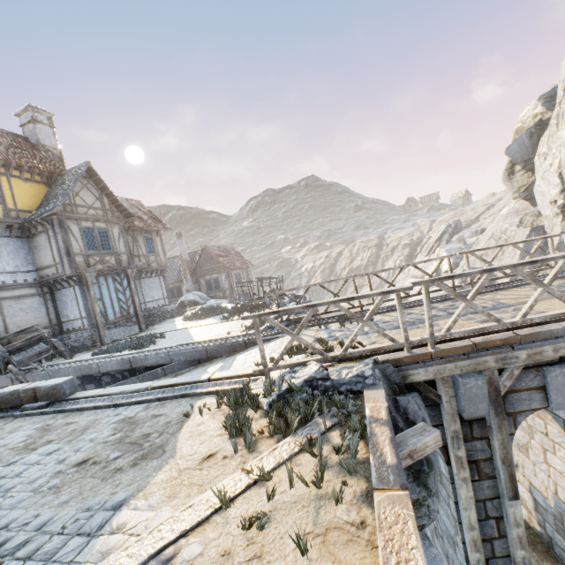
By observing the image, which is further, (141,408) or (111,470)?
(141,408)

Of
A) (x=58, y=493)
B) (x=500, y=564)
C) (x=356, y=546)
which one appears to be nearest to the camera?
(x=356, y=546)

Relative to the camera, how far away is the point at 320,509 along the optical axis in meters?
2.41

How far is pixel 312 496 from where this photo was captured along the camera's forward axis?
2561 millimetres

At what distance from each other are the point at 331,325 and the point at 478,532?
502 cm

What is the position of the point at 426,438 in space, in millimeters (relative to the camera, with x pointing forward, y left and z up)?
(3412, -1743, -1882)

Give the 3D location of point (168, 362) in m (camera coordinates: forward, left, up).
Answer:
(9.85, 3.99, -2.79)

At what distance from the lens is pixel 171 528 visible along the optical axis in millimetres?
2492

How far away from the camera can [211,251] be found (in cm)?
3000

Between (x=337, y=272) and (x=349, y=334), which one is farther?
(x=337, y=272)

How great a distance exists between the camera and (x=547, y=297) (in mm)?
6520

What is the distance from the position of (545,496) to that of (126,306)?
19.4 metres

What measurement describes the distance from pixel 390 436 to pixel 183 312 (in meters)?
21.7

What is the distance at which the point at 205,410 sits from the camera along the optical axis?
4.75 meters

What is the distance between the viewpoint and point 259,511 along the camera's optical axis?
252 cm

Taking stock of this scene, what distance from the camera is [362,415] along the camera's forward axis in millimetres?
3654

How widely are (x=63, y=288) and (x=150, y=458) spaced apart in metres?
15.4

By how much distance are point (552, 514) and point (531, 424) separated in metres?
2.27

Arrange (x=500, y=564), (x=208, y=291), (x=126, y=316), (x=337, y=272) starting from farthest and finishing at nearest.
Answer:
(x=337, y=272)
(x=208, y=291)
(x=126, y=316)
(x=500, y=564)

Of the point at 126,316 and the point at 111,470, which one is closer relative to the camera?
the point at 111,470

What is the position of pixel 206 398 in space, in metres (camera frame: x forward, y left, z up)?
(5.26, 1.42, -2.16)

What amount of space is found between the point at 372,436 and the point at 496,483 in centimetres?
392

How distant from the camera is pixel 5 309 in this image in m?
13.3
